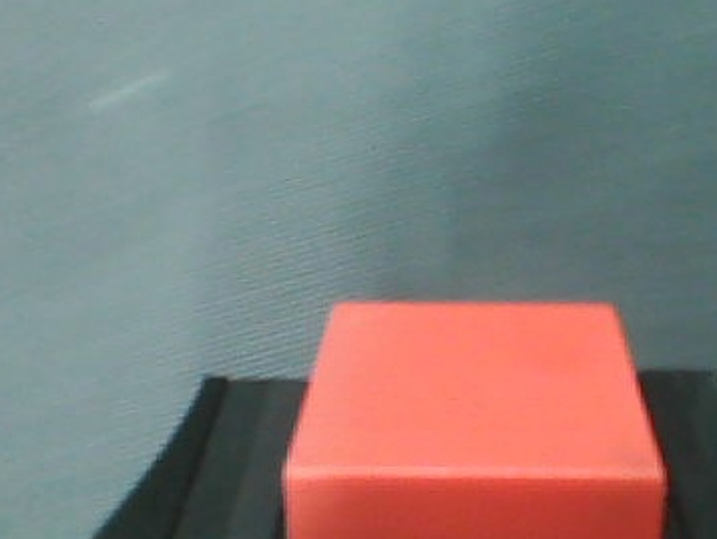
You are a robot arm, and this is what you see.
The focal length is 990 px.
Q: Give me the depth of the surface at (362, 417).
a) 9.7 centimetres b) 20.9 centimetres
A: a) 9.7 centimetres
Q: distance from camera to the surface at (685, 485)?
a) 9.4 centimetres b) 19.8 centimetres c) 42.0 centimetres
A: a) 9.4 centimetres
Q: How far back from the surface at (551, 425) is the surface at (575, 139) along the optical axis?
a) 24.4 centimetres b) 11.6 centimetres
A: b) 11.6 centimetres
